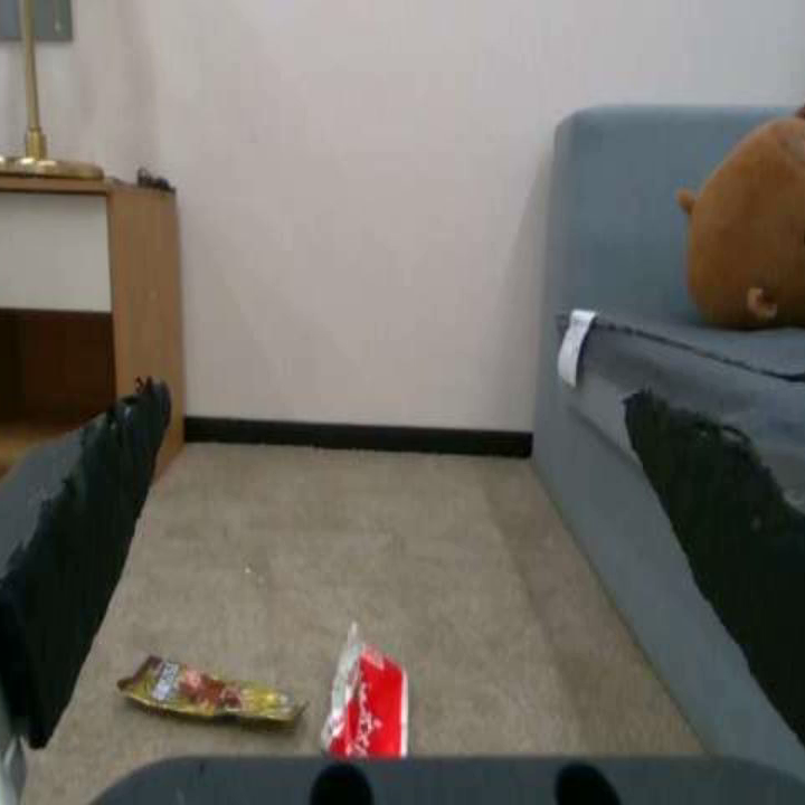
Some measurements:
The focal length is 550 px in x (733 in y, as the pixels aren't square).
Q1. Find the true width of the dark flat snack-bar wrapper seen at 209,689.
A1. 4.7cm

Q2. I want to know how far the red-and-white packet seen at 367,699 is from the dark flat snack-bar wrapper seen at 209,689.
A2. 18.3cm

